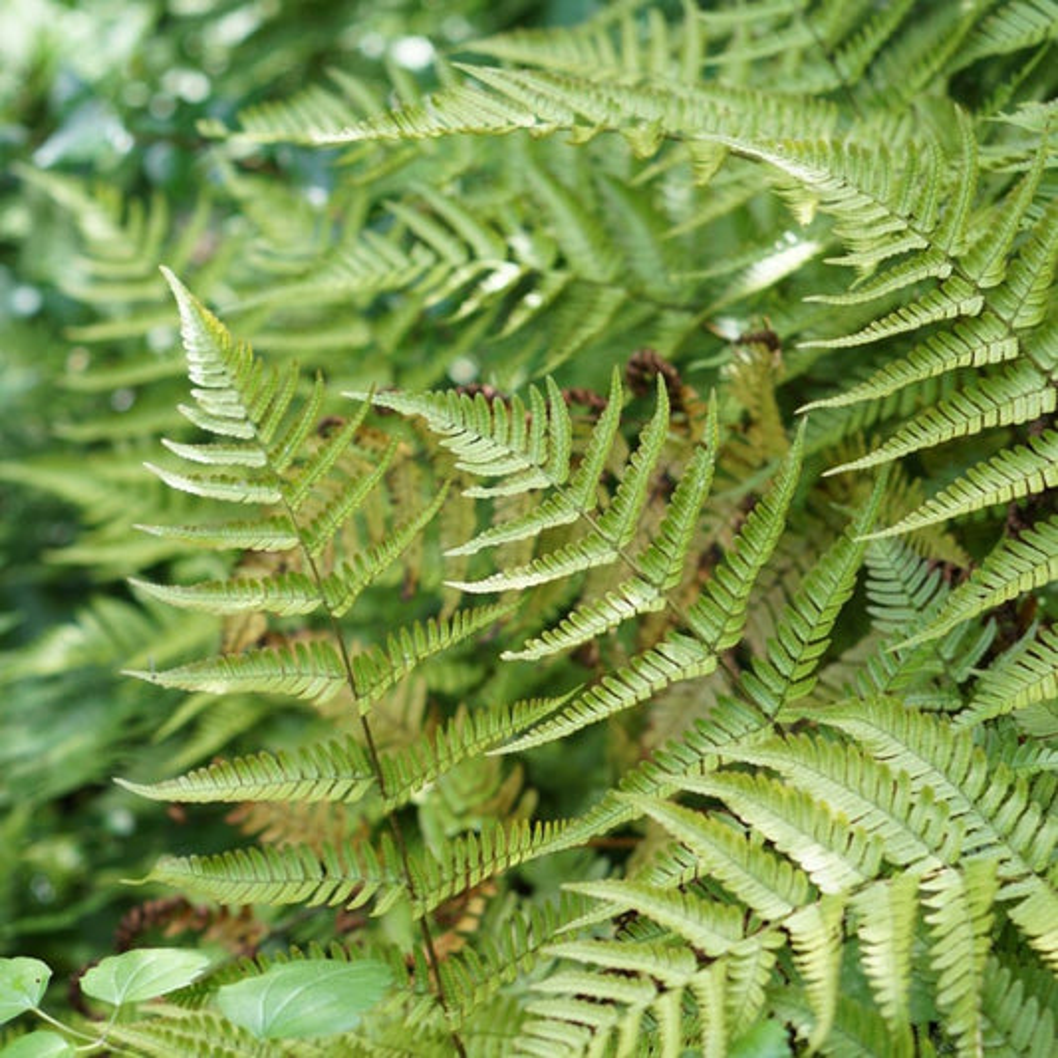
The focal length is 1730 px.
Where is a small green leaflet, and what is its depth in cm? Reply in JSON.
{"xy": [304, 999], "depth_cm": 60.6}
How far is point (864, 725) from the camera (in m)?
0.604
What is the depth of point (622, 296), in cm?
88.8
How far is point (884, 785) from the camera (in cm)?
58.9
